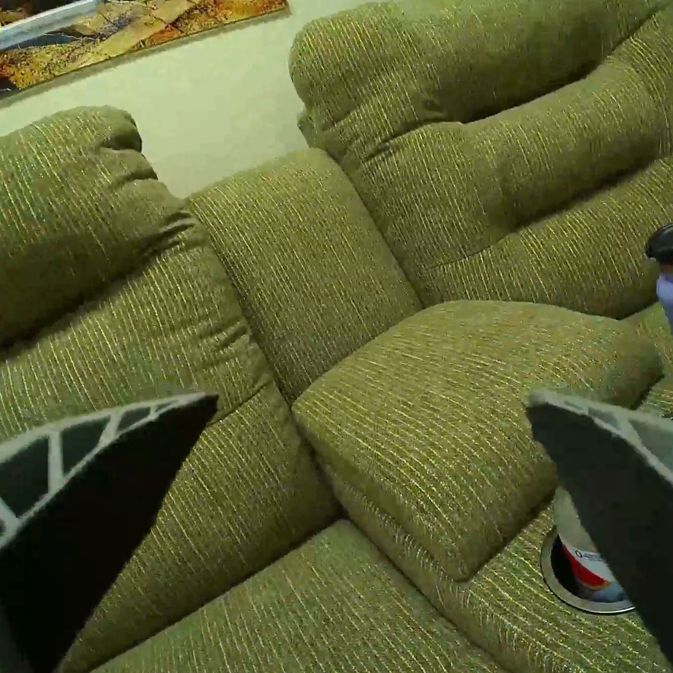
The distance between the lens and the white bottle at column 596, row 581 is 315 millimeters.
